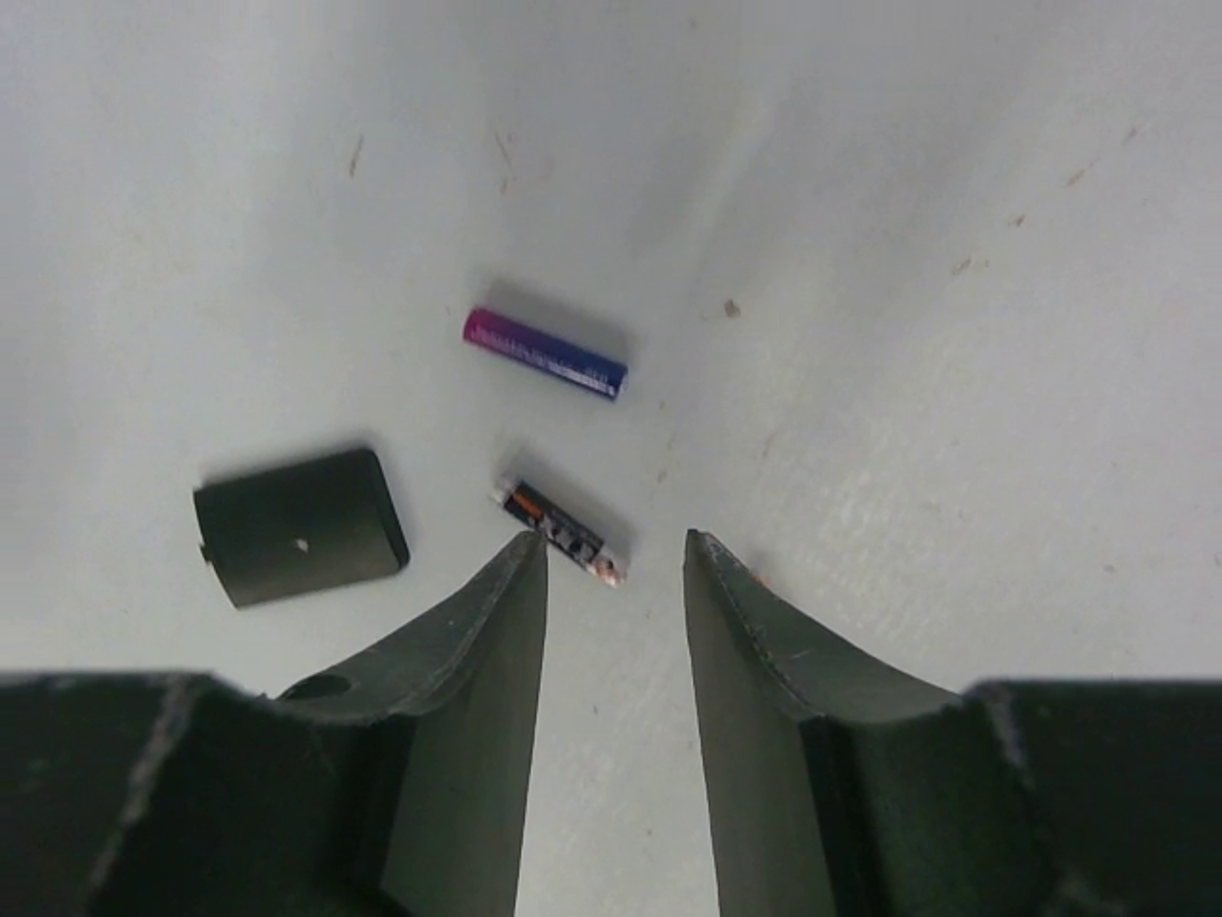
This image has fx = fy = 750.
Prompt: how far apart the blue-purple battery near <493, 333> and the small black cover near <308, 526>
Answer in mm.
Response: 78 mm

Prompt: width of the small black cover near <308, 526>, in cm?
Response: 3.6 cm

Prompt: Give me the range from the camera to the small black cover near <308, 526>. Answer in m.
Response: 0.209 m

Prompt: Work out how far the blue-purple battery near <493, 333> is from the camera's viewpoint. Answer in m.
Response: 0.189 m

